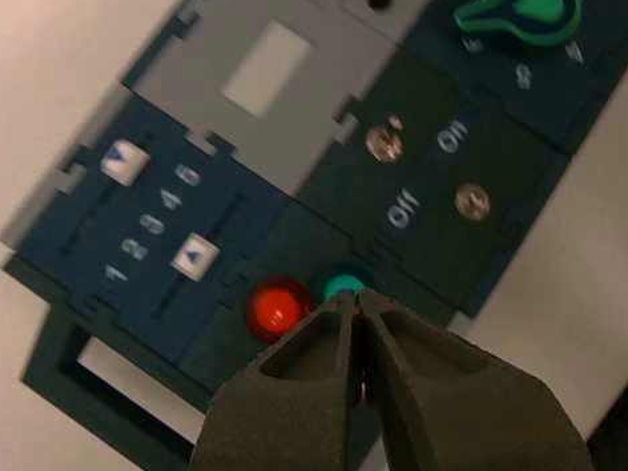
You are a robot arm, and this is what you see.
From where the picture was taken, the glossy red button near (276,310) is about 27.6 centimetres away.
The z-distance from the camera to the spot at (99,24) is 38.9 centimetres.
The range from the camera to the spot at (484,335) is 37.1 centimetres.
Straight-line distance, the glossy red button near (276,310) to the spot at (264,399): 19.5 centimetres.
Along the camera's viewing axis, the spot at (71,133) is 38.1 centimetres out.
